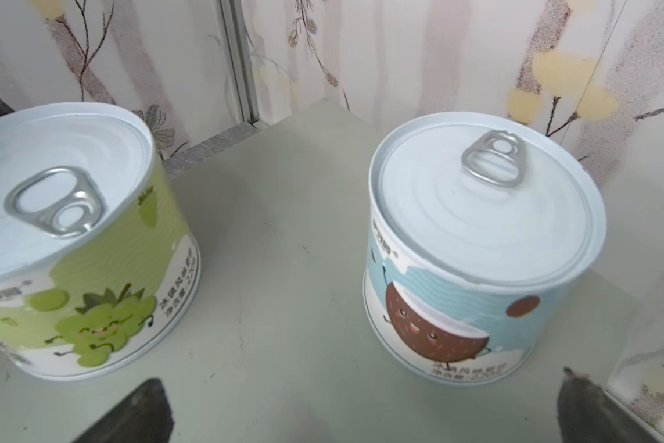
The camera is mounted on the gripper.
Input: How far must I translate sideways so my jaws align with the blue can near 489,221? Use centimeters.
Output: Maybe 4.1cm to the right.
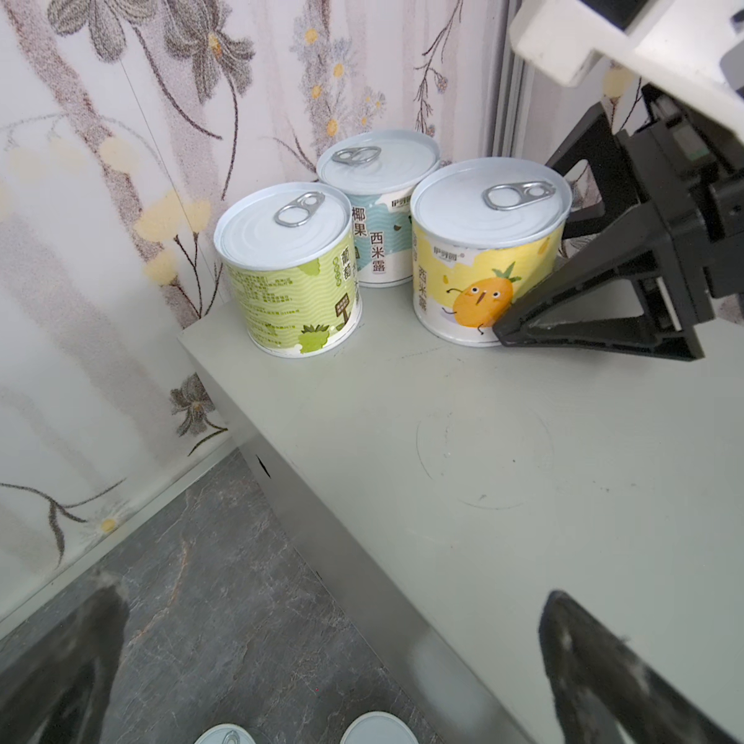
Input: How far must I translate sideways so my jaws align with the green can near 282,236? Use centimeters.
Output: Maybe 2.2cm to the left.
